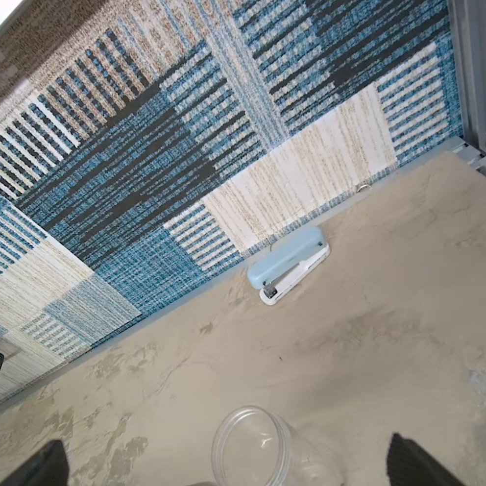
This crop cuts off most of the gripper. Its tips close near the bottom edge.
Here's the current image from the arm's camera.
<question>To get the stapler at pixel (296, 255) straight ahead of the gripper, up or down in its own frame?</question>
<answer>Down</answer>
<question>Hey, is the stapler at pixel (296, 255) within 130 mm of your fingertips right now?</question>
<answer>No</answer>
